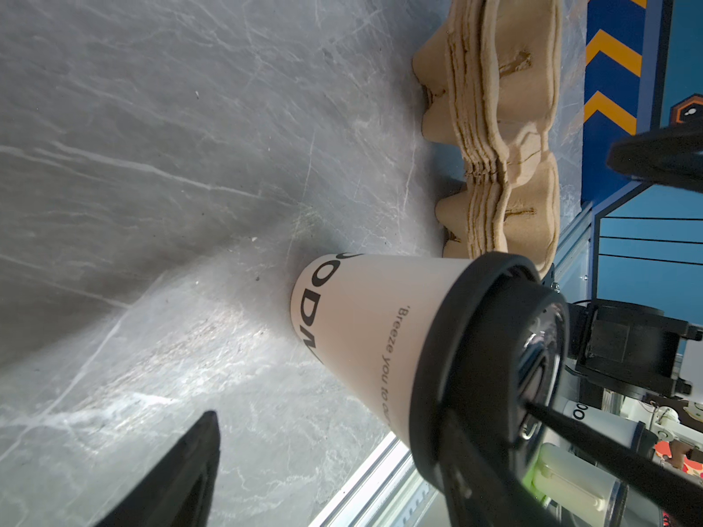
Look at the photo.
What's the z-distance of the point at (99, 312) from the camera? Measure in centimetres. Approximately 11.9 centimetres
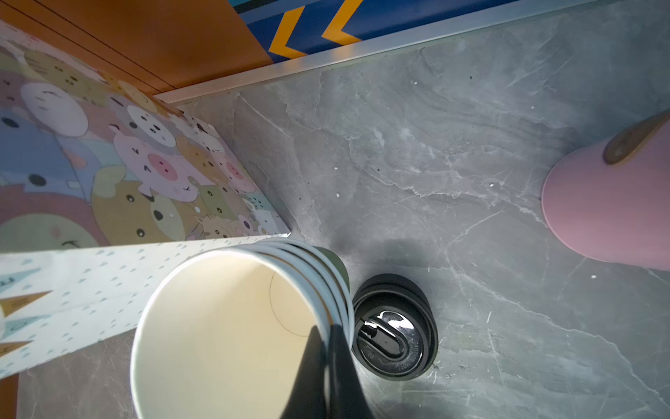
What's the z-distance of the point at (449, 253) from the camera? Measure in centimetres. Approximately 26.2 centimetres
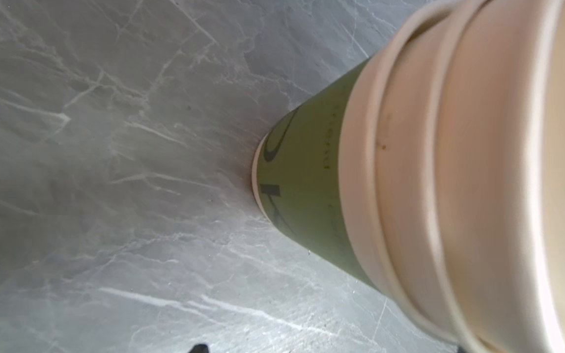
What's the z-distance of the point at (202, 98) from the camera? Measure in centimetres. Approximately 16.7 centimetres
